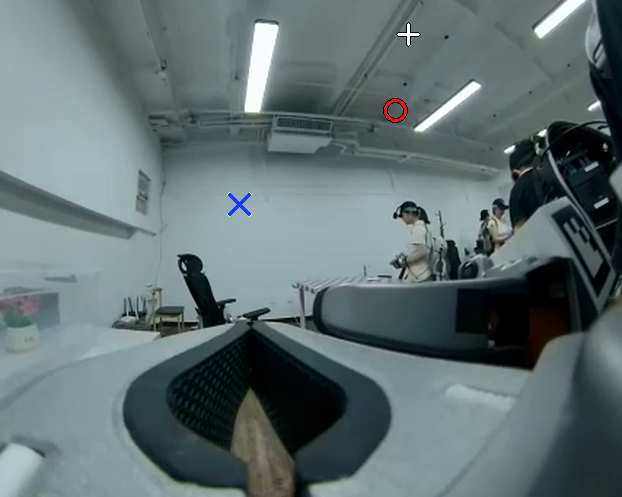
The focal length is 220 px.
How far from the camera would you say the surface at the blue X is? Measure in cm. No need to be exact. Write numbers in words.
Three hundred thirty-four centimetres
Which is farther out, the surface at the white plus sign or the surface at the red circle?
The surface at the red circle
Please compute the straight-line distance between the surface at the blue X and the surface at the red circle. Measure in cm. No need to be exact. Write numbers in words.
Three hundred forty-three centimetres
